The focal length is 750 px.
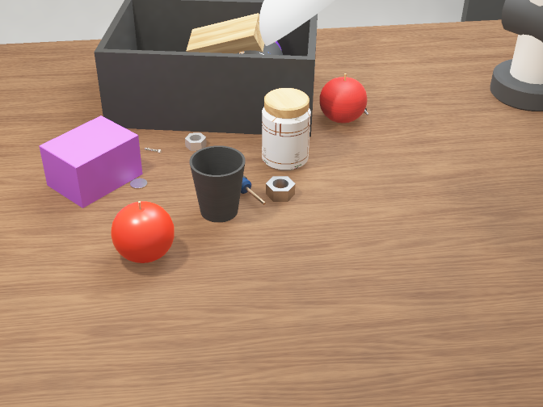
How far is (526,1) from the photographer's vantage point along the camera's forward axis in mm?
1073

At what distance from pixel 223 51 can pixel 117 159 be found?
26.4 centimetres

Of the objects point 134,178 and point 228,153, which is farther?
point 134,178

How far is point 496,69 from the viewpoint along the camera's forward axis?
3.834 ft

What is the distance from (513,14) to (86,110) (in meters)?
0.640

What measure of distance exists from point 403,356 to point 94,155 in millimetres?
439

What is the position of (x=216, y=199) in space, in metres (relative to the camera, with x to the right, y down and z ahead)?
(-0.066, -0.004, 0.886)

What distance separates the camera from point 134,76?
1.033m

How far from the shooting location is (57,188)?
3.126 feet

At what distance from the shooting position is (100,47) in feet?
3.369

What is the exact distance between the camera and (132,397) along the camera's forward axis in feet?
2.299

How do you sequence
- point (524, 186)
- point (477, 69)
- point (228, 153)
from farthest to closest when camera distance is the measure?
point (477, 69), point (524, 186), point (228, 153)

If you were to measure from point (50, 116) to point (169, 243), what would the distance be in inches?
15.42

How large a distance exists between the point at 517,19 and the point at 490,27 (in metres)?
0.293

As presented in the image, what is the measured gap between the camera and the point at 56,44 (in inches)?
51.59

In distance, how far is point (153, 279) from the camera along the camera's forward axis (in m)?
0.830

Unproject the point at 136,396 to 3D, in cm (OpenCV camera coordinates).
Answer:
(-12.6, 18.2, 70.2)

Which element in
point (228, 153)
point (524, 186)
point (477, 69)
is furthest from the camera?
point (477, 69)

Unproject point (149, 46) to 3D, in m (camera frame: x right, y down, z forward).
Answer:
(-0.197, -0.255, 1.213)

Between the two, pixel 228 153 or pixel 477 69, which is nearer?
pixel 228 153

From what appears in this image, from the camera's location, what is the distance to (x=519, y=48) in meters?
1.122

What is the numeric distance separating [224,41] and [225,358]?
523mm
